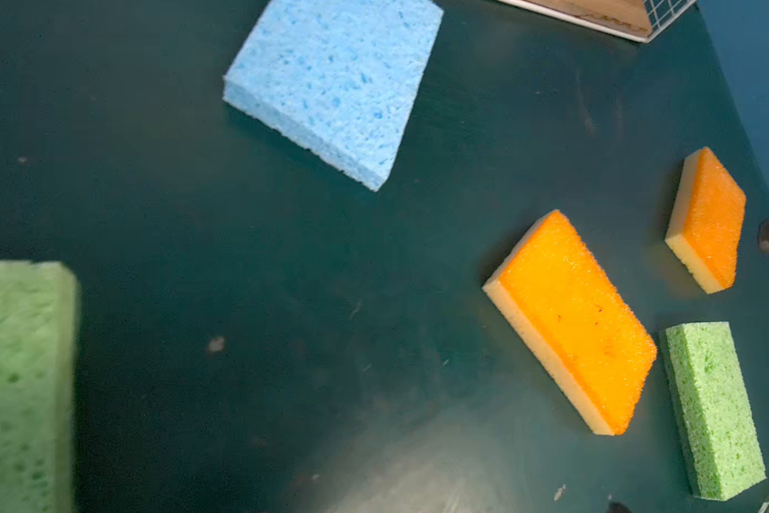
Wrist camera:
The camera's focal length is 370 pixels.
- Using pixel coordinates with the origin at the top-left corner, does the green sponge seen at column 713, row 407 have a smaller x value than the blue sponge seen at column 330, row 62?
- No.
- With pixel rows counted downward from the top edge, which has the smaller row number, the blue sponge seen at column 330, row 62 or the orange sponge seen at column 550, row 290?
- The blue sponge.
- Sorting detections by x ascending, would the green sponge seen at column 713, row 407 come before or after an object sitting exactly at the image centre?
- After.
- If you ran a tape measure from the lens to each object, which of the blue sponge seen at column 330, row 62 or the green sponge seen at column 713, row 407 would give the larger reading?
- The green sponge.
